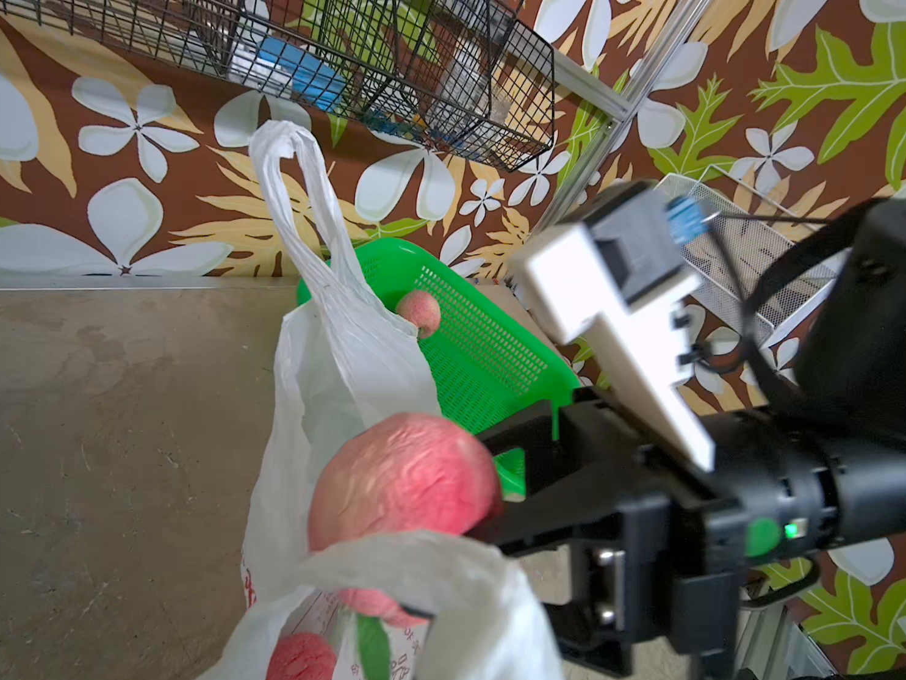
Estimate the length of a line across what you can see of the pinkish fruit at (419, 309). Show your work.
Physical span ≈ 6.8 cm
Edges: (406, 295), (437, 329)
Span in the image = √((437 - 406)² + (329 - 295)²) = 46 px
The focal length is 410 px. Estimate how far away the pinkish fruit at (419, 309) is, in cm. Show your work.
Distance from the camera = focal length × physical span / span in the image = 410 × 6.8 / 46 = 60.6 cm
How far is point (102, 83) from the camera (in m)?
0.368
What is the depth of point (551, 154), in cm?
77.9
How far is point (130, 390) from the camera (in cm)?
39.7
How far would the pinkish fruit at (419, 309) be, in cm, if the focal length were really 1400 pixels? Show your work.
Distance from the camera = focal length × physical span / span in the image = 1400 × 6.8 / 46 = 207.0 cm
